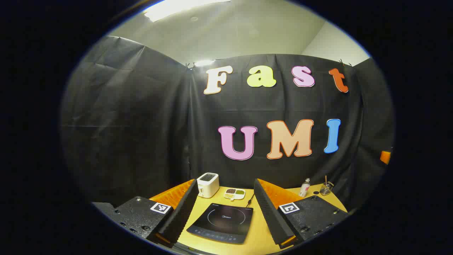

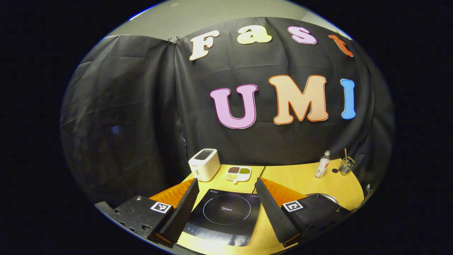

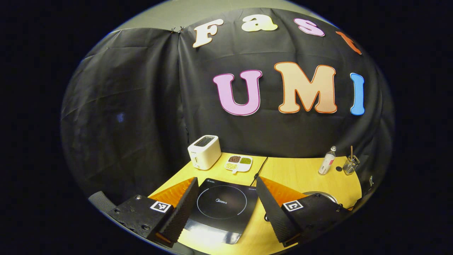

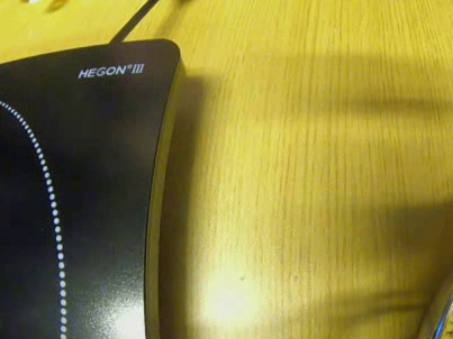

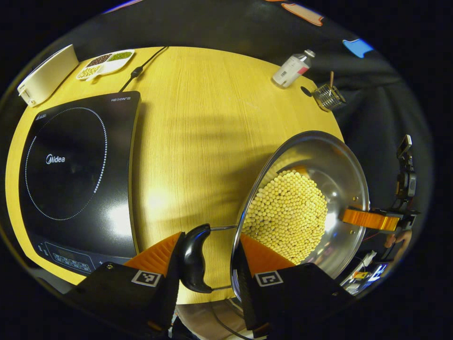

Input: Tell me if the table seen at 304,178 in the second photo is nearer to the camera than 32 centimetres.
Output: no
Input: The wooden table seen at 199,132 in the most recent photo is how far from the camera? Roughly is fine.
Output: about 25 centimetres
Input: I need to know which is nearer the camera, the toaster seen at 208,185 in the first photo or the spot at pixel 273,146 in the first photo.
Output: the toaster seen at 208,185 in the first photo
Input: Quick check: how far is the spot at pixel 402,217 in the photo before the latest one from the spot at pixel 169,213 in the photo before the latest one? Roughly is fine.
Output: about 12 centimetres
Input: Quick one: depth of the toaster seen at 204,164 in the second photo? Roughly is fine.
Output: about 59 centimetres
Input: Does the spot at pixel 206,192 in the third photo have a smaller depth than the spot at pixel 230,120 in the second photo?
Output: yes
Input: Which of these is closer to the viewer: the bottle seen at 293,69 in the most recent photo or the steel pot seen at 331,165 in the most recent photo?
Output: the steel pot
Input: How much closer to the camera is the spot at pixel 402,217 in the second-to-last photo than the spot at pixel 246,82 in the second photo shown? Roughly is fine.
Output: 44 centimetres
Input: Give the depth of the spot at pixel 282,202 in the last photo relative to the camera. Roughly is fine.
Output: about 21 centimetres
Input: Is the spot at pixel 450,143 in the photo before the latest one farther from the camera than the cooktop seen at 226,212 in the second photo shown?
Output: no
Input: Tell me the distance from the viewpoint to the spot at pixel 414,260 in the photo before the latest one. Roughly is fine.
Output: about 16 centimetres
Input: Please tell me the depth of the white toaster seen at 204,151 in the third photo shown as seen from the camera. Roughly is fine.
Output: about 59 centimetres
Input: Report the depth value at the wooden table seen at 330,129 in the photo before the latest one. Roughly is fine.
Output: about 19 centimetres
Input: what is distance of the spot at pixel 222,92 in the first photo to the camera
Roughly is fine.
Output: about 88 centimetres
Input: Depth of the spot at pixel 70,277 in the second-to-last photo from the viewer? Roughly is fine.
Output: about 13 centimetres
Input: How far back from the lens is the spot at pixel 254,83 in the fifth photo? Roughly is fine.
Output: about 34 centimetres
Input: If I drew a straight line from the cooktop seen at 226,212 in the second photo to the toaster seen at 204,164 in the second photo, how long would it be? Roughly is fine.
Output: about 32 centimetres
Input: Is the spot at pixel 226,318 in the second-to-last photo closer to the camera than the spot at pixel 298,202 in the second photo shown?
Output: no
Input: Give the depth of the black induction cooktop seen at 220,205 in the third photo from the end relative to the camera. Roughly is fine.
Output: about 34 centimetres
